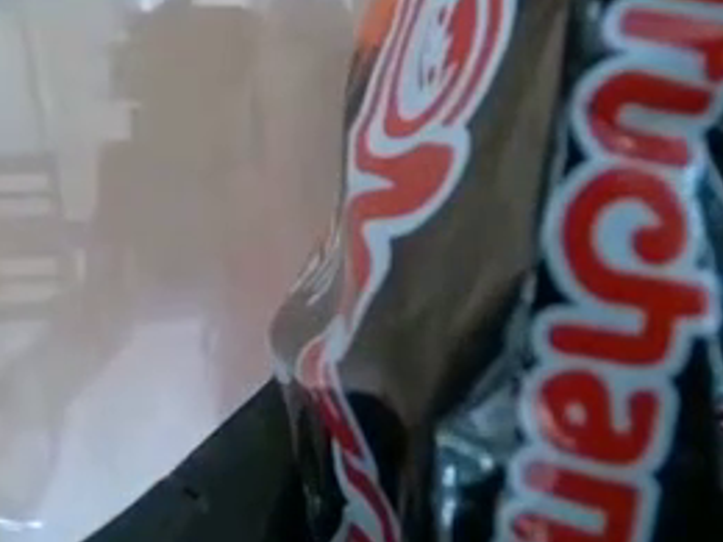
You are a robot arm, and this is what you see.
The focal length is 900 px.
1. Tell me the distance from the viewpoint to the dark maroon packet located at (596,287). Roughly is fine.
55 mm
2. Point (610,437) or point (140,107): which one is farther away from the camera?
point (140,107)
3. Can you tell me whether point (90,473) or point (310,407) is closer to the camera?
point (310,407)
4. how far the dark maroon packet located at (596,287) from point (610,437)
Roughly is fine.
9 mm
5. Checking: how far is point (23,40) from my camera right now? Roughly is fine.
155 mm
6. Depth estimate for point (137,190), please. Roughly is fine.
163 mm
